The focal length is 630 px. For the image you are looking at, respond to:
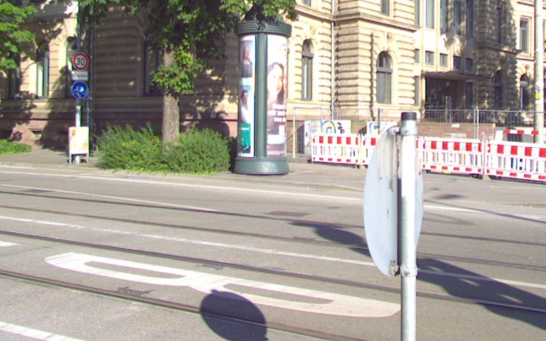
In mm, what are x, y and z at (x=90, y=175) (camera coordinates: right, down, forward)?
(-5671, 116, 20071)

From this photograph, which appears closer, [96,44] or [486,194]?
[486,194]

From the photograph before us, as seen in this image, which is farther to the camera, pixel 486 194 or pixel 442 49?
pixel 442 49

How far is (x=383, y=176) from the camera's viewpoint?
62.9 feet

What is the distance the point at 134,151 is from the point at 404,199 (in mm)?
9383

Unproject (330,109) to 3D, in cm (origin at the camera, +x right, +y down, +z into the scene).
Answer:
(306, -317, 3330)

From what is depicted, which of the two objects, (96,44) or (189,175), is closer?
(189,175)

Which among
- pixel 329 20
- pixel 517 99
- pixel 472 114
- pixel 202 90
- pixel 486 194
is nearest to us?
pixel 486 194

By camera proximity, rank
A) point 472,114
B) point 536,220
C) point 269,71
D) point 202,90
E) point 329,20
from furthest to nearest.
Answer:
1. point 472,114
2. point 329,20
3. point 202,90
4. point 269,71
5. point 536,220

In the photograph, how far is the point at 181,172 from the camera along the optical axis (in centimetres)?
1876

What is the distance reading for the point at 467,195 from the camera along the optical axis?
566 inches

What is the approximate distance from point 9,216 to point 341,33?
2482 centimetres

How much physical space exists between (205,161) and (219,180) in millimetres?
1146

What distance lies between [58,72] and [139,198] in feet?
68.4

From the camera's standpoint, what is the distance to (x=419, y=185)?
1659cm

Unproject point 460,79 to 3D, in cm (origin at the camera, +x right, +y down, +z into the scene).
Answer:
(1198, -565, 3965)

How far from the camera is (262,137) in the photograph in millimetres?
18127

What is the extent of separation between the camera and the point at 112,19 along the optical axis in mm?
28529

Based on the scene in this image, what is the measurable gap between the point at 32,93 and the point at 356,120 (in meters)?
16.6

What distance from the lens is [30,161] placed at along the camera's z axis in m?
25.0

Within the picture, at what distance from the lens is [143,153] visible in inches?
787

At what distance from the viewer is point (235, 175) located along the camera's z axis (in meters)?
18.7

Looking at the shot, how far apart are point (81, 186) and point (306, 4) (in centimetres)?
1991
